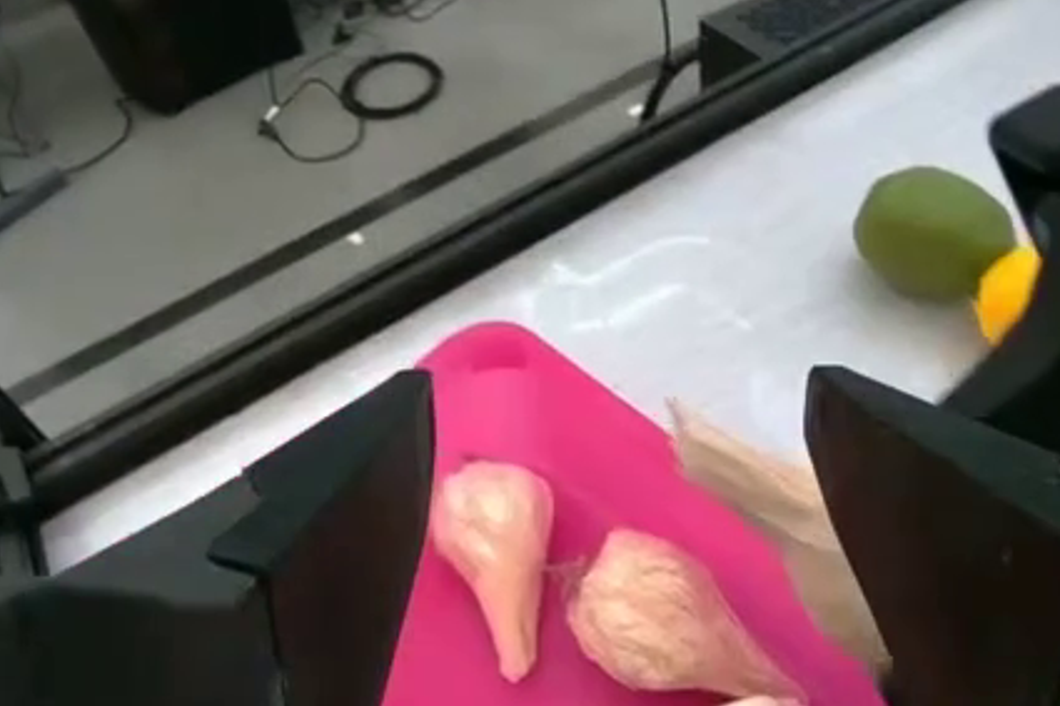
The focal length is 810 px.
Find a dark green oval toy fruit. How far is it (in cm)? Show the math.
Position in the image: (936, 230)
Edge pixels: (876, 185), (981, 274)
Size in pixels = √((981 − 876)² + (274 − 185)²) = 138 px
True size ≈ 5.1 cm
Distance = focal length × true size ÷ size in pixels = 810 × 5.1 ÷ 138 = 29.9 cm
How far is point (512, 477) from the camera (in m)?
0.259
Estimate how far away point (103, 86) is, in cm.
231.8
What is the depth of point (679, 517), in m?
0.238
